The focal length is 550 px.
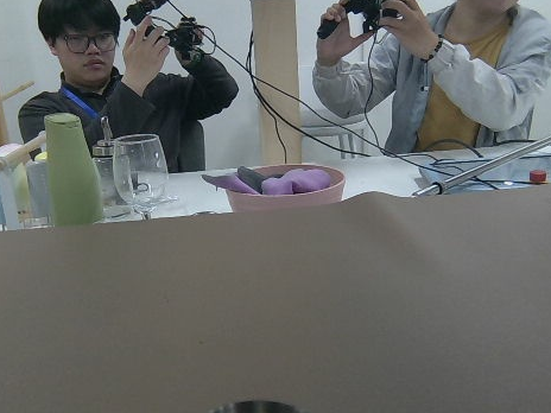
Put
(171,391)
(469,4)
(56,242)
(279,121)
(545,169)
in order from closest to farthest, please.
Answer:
(171,391), (56,242), (545,169), (279,121), (469,4)

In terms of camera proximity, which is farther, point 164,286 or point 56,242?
point 56,242

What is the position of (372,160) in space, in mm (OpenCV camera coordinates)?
(239, -113, 1385)

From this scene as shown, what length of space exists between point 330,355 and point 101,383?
0.531 ft

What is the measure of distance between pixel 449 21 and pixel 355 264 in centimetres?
121.3

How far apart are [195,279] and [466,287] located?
247 millimetres

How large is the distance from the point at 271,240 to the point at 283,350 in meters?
0.224

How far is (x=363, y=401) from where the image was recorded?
34.4cm

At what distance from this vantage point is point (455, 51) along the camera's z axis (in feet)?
4.137

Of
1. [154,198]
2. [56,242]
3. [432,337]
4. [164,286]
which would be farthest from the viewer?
[154,198]

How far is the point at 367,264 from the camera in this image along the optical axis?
54.2 centimetres

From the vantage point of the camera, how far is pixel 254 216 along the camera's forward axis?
0.700 metres

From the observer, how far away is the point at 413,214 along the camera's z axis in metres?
0.670

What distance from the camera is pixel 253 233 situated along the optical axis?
0.643 m

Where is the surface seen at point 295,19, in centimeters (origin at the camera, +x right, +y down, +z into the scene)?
(4.2, -40.8, 122.5)

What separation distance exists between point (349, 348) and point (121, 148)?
482mm

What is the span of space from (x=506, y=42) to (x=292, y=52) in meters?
0.586

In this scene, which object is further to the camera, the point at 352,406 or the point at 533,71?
the point at 533,71

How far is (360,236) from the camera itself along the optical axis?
613 mm

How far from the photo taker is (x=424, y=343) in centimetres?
40.2

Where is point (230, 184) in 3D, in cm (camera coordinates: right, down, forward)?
(-6.7, -3.3, 83.1)

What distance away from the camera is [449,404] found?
33.8 centimetres

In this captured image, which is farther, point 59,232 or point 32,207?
point 32,207
